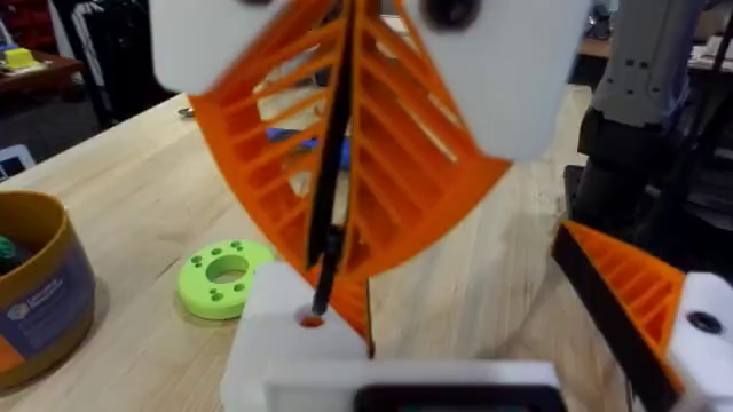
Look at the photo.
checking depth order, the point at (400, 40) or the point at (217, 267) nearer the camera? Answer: The point at (400, 40)
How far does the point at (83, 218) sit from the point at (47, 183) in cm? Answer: 11.6 cm
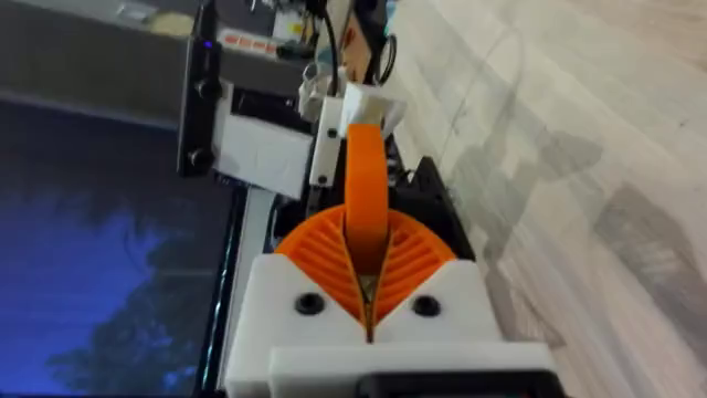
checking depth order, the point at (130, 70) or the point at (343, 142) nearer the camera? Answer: The point at (343, 142)
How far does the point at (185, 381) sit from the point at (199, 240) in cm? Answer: 75.1 cm
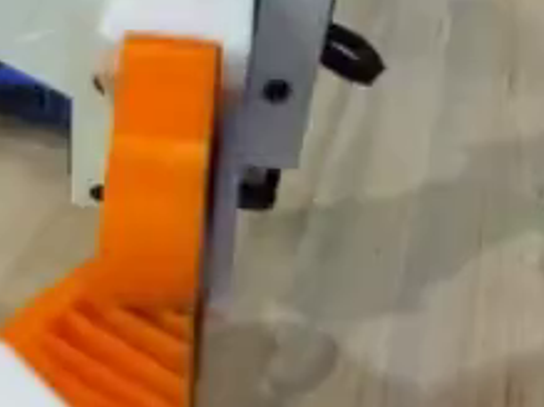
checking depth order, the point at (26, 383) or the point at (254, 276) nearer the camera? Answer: The point at (26, 383)
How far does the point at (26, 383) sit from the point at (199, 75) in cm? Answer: 6.6 cm
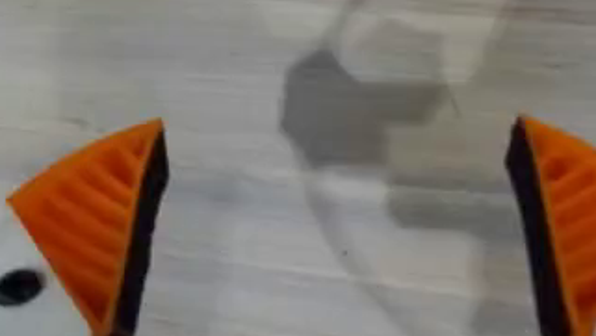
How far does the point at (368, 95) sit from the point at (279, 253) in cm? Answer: 10.0 cm
